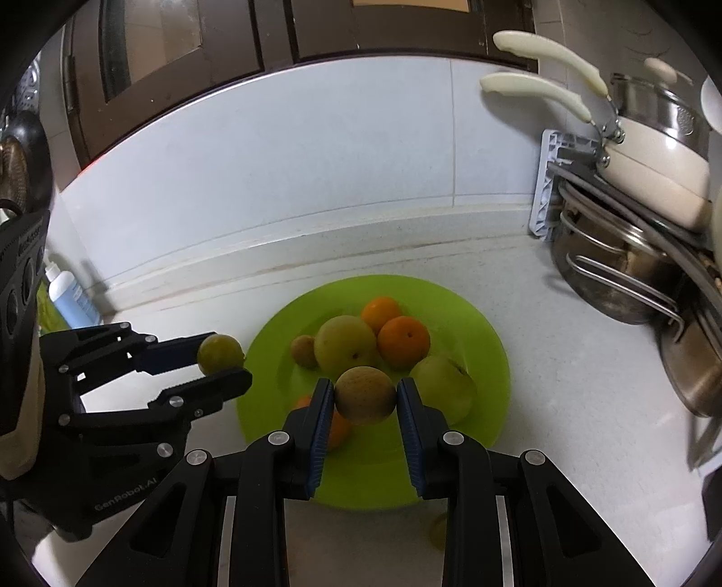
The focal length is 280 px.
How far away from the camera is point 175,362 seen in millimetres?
136

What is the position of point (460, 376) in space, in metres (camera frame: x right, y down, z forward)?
(0.059, 0.041, 0.162)

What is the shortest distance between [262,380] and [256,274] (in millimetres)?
188

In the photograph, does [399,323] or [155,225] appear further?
[155,225]

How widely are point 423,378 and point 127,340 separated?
18.6 centimetres

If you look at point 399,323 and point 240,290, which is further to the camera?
point 240,290

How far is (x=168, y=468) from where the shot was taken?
0.073 metres

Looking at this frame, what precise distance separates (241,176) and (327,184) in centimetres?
10.6

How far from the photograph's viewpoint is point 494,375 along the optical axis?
0.193 m

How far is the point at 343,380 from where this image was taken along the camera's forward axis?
0.120m

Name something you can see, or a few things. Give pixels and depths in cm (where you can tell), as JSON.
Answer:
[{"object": "brown round fruit", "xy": [364, 395], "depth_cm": 11.4}, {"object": "small green fruit", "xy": [220, 352], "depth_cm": 13.8}, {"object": "lime-green plate", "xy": [478, 316], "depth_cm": 23.5}, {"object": "green apple", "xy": [445, 387], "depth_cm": 16.1}, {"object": "small brown fruit", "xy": [303, 351], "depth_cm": 22.4}, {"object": "blue-labelled bottle", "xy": [72, 297]}]

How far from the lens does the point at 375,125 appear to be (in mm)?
262

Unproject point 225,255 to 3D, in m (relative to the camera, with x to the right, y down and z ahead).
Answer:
(-0.186, -0.073, 0.334)

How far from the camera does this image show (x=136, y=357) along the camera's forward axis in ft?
0.378

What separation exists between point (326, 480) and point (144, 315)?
0.381m

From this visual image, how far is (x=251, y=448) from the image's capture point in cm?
7.2

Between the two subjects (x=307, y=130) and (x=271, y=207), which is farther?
(x=271, y=207)

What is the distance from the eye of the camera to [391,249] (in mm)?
361
